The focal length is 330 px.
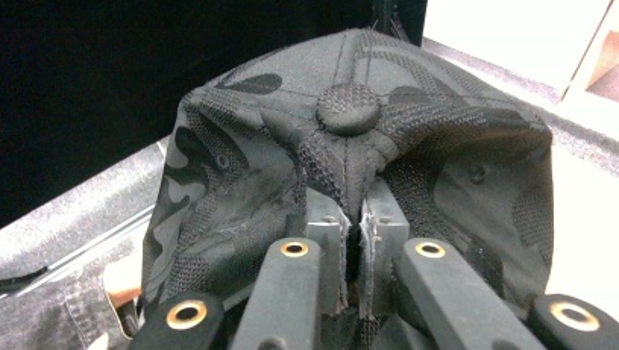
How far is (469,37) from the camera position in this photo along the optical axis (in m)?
1.441

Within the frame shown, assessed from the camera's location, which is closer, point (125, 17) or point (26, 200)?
point (125, 17)

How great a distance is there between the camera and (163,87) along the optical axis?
137.1 centimetres

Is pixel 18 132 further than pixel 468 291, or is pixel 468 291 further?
pixel 18 132

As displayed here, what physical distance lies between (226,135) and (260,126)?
0.019m

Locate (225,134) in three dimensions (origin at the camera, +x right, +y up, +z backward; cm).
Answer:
(-3.2, 1.5, -12.4)

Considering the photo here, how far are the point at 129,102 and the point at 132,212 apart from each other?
0.469 meters

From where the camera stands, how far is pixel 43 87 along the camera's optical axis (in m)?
1.135

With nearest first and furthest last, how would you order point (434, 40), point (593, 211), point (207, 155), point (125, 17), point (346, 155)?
point (346, 155) → point (207, 155) → point (593, 211) → point (125, 17) → point (434, 40)

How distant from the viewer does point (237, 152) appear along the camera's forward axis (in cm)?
12.5

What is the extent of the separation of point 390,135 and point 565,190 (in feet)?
1.606

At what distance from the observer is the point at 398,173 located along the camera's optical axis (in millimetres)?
112

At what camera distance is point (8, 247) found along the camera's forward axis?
54.41 inches

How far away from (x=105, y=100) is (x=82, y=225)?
1.821 feet

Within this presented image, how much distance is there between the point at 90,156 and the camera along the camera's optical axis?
4.558 feet

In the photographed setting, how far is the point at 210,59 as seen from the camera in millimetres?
1403

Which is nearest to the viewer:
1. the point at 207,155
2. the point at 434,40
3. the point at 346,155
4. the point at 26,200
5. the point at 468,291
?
the point at 468,291

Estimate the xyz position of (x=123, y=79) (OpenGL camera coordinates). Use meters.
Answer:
(-0.711, 0.366, -1.263)

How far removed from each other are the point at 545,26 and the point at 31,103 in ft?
6.186

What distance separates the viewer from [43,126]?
1.211m

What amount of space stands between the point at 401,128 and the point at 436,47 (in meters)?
1.738

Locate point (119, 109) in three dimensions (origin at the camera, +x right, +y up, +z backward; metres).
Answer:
(-0.765, 0.262, -1.327)

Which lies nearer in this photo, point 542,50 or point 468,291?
point 468,291
